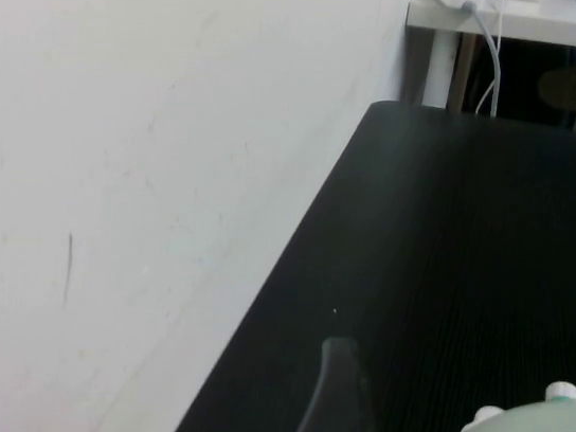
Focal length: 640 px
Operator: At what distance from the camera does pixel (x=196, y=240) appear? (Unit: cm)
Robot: Approx. 33.7 centimeters
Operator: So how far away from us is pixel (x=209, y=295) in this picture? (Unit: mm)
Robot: Approx. 374 millimeters
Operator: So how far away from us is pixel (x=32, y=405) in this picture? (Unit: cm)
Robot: Approx. 22.8 centimeters
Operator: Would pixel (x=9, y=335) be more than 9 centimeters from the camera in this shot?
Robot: Yes
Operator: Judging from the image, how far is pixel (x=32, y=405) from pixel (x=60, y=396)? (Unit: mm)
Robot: Approx. 17 millimeters
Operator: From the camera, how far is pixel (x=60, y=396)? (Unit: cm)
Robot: Approx. 24.5 centimeters
